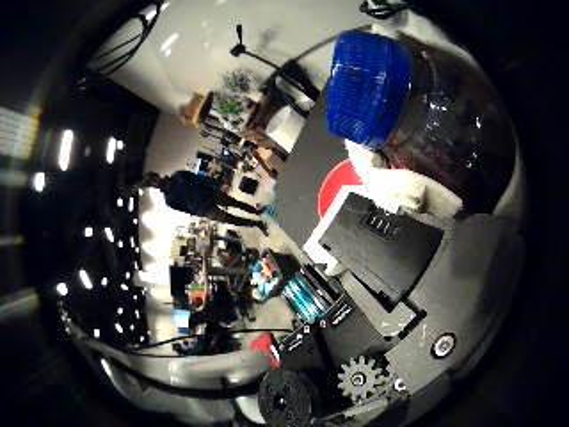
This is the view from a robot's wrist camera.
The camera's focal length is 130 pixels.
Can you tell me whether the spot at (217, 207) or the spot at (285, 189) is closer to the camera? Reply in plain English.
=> Looks like the spot at (285, 189).
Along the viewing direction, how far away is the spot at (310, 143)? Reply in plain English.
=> I'd estimate 511 millimeters.
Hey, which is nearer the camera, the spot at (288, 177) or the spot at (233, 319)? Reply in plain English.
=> Pretty sure it's the spot at (288, 177).
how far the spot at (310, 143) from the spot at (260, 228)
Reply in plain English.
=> Roughly 1803 millimeters in a straight line.
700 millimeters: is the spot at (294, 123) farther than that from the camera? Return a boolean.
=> True
